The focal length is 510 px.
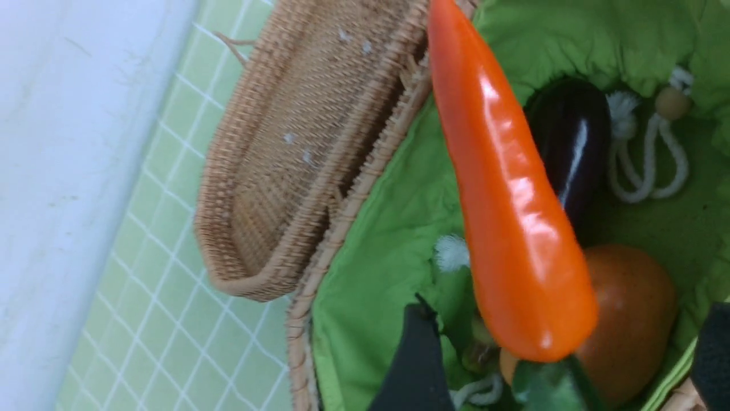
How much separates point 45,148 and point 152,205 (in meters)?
0.10

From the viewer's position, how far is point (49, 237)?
0.47 m

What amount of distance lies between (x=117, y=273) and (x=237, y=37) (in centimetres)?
25.9

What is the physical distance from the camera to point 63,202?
459 millimetres

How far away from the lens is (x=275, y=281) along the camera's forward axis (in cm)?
27.6

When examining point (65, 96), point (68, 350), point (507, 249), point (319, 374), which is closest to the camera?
point (507, 249)

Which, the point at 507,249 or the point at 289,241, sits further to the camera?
the point at 289,241

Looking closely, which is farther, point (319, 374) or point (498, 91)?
point (319, 374)

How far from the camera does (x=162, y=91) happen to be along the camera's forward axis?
1.569ft

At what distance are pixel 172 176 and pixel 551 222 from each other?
1.292ft

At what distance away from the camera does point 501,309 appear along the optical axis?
17.8cm

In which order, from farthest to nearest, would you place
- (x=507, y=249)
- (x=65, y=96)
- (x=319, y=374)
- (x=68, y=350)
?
(x=68, y=350) > (x=65, y=96) > (x=319, y=374) > (x=507, y=249)

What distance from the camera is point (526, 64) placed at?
0.815 feet

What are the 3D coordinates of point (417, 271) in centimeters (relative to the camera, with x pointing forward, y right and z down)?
(29.2, 2.7, 3.4)

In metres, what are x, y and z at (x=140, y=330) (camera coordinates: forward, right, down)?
(0.487, -0.215, 0.111)

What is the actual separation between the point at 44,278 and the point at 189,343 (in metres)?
0.16

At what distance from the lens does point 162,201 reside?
0.49 meters

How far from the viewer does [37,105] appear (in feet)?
1.31

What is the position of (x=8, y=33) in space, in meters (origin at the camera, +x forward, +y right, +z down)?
(0.359, -0.251, -0.124)

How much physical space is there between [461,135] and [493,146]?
13 mm

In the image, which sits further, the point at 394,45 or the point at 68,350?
the point at 68,350

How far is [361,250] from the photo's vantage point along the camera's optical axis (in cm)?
25.0

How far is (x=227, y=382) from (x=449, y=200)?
0.850 feet
